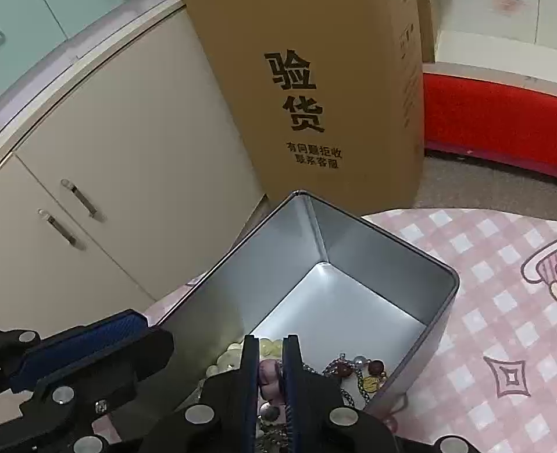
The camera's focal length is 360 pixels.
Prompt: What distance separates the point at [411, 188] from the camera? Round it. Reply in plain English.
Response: It's roughly 1.01 m from the lens.

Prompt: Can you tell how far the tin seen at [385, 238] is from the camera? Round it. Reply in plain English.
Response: About 0.15 m from the camera.

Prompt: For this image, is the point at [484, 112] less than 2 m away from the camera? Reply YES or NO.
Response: YES

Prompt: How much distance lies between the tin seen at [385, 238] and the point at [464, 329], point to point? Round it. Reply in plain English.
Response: It's about 0.08 m.

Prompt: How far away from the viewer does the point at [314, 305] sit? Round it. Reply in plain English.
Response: 0.21 m.

